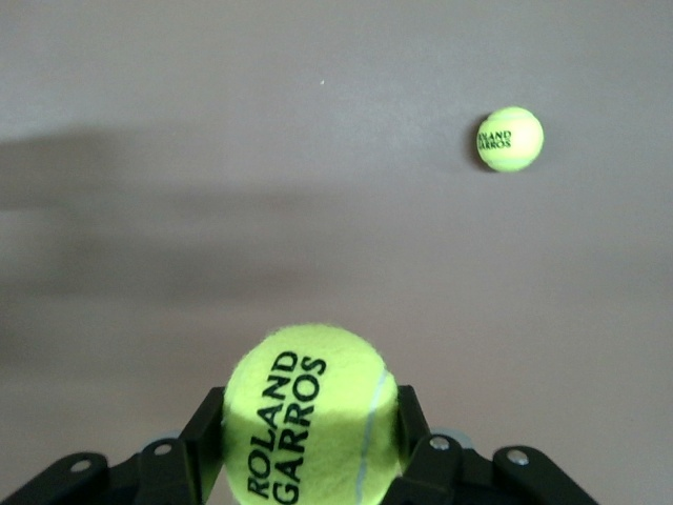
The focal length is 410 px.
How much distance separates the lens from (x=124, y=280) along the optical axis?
1.702ft

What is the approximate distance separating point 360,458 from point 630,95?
0.54 metres

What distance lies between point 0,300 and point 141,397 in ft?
0.72

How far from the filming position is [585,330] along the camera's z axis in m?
0.54

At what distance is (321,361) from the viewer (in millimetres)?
127

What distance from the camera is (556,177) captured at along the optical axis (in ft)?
1.61

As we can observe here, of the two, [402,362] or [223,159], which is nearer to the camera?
[223,159]

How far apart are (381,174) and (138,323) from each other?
0.37 metres

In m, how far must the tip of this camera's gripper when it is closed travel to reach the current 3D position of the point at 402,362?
0.41

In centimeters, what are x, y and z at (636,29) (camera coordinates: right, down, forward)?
(33.4, -25.1, 45.3)

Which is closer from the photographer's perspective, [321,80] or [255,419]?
[255,419]

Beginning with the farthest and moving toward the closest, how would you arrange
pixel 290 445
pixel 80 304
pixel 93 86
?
pixel 80 304, pixel 93 86, pixel 290 445

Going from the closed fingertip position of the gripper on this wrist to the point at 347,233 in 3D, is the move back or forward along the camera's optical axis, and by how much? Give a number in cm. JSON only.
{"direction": "forward", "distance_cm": 34.3}

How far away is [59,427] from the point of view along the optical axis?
0.57 m

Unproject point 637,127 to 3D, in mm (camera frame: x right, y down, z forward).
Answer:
(354, -150, 478)

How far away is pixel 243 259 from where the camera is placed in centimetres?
51.4

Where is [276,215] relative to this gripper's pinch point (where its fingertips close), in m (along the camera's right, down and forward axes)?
(-0.066, -0.108, 0.337)

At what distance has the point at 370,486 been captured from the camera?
120mm

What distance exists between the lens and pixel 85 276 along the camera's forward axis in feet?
1.70

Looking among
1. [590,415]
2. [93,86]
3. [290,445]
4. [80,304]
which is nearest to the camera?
[290,445]

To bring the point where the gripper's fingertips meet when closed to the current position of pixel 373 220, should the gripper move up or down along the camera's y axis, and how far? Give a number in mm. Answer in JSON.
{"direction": "up", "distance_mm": 101}

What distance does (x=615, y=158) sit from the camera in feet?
1.59

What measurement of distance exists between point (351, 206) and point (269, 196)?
3.96 inches

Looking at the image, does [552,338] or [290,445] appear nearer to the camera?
[290,445]

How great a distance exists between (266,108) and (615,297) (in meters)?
0.50

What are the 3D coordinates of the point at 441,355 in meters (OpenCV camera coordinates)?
(0.137, 0.136, 0.547)

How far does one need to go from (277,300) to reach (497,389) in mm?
328
